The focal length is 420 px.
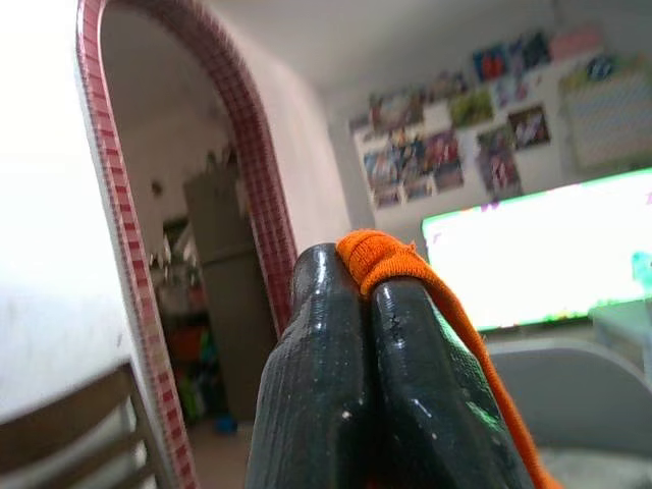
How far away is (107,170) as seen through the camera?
1219 mm

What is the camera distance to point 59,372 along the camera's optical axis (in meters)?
0.93

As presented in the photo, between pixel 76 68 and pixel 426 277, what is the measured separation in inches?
58.26

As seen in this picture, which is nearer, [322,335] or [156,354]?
[322,335]

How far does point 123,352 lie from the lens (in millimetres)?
1087

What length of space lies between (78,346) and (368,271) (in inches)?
44.06

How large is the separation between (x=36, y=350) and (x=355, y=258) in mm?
1072

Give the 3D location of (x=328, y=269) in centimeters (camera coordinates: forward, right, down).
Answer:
(8.0, 0.0, 0.5)

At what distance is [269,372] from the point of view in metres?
0.06

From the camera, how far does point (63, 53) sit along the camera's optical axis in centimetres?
119.4

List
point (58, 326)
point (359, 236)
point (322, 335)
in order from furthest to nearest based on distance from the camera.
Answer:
point (58, 326), point (359, 236), point (322, 335)

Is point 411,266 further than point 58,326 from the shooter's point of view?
No

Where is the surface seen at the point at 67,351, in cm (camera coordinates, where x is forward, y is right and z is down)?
(96.2, -61.1, 24.7)

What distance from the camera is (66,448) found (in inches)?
32.51

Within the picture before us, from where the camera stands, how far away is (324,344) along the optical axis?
62 millimetres

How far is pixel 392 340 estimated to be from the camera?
0.06 metres

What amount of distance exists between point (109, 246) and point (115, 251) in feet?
0.07

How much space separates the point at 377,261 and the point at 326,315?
2.0 cm

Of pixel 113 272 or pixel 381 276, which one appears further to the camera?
pixel 113 272

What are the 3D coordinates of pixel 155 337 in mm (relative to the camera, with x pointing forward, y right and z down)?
(1173, -494, 260)

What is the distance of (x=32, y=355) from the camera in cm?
89.7

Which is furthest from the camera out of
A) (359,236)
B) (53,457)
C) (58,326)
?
(58,326)

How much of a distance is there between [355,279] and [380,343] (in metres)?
0.02
